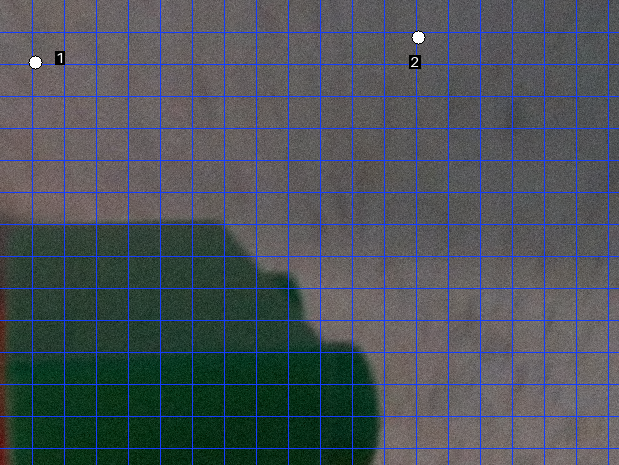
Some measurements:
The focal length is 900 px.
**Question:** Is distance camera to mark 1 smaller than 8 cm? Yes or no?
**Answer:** No.

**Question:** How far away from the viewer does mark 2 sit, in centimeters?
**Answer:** Approx. 17.0 cm.

